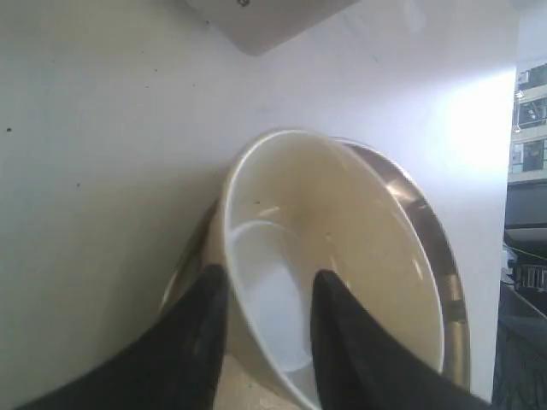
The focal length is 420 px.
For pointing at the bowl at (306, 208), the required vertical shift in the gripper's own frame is down.
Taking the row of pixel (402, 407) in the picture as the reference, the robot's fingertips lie above it.
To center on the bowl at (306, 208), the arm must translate right.
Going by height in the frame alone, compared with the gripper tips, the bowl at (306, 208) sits higher.
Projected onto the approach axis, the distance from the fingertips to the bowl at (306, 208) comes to 11 centimeters.
